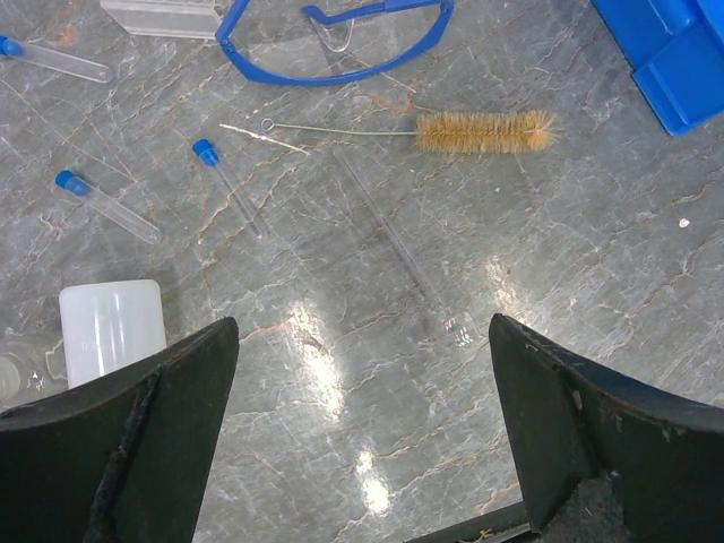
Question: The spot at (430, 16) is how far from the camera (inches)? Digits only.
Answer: 12.6

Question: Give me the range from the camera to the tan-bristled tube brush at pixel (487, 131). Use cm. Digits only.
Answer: 30.1

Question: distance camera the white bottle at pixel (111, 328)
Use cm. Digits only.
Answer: 28.1

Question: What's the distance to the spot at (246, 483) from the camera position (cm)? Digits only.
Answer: 32.2

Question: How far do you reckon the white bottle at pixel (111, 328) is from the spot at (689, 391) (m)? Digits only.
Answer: 0.400

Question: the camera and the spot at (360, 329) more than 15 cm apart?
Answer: yes

